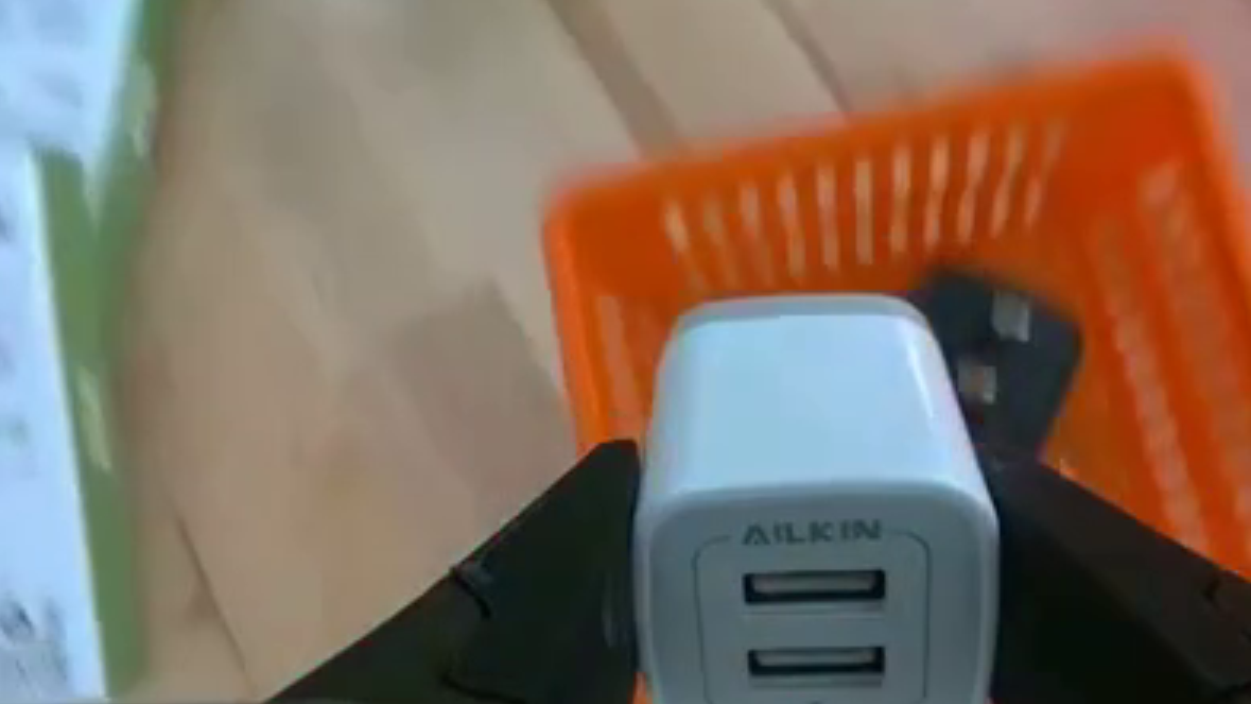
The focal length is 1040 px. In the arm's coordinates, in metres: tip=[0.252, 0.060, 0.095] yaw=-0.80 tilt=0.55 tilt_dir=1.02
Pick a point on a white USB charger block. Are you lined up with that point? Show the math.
White USB charger block: pixel (819, 524)
Where the gripper would land: (823, 496)
Error right in the picture ≈ 0.001 m
Error up in the picture ≈ -0.002 m
Picture right, in the arm's axes = (cos(yaw), sin(yaw)) = (cos(-0.80), sin(-0.80)) = (0.697, -0.717)
Picture up, in the arm's axes = (-sin(yaw), cos(yaw)) = (0.717, 0.697)
Move = error right · picture right + error up · picture up = 0.001 · (0.697, -0.717) + (-0.002) · (0.717, 0.697) = (-0.001, -0.002) m
Goal = tip + move = (0.252, 0.060) + (-0.001, -0.002) = (0.251, 0.058) m
Distance to move = √((-0.001)² + (-0.002)²) = 0.002 m
Lined up (within 0.02 m)? 0.002 < 0.02, so yes
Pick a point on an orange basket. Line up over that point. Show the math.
Orange basket: pixel (1208, 361)
Where the gripper would land: (823, 496)
Error right in the picture ≈ 0.060 m
Error up in the picture ≈ 0.024 m
Picture right, in the arm's axes = (cos(yaw), sin(yaw)) = (cos(-0.80), sin(-0.80)) = (0.697, -0.717)
Picture up, in the arm's axes = (-sin(yaw), cos(yaw)) = (0.717, 0.697)
Move = error right · picture right + error up · picture up = 0.060 · (0.697, -0.717) + 0.024 · (0.717, 0.697) = (0.059, -0.026) m
Goal = tip + move = (0.252, 0.060) + (0.059, -0.026) = (0.311, 0.034) m
Distance to move = √(0.059² + (-0.026)²) = 0.064 m
Already lined up (within 0.02 m)? 0.064 ≥ 0.02, so no
